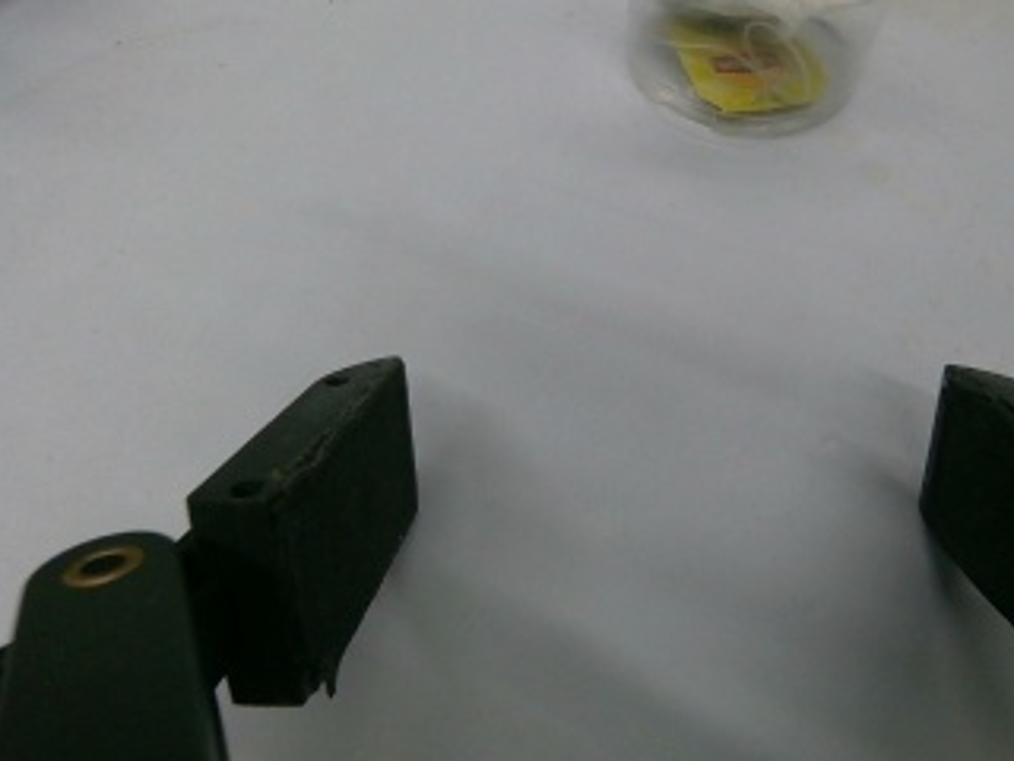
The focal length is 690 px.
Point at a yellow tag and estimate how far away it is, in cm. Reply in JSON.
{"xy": [752, 71], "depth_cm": 14.7}
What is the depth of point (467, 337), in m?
0.116
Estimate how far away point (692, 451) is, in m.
0.107
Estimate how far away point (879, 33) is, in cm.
15.5
